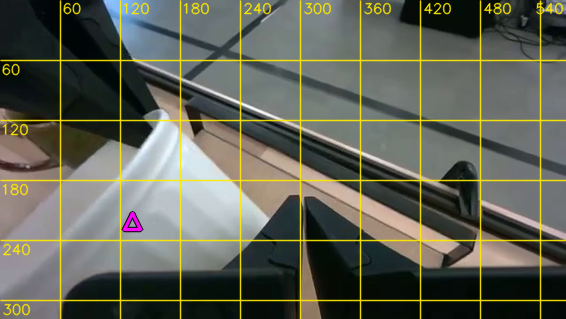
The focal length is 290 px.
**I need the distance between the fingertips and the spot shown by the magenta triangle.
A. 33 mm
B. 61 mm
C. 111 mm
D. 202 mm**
B.

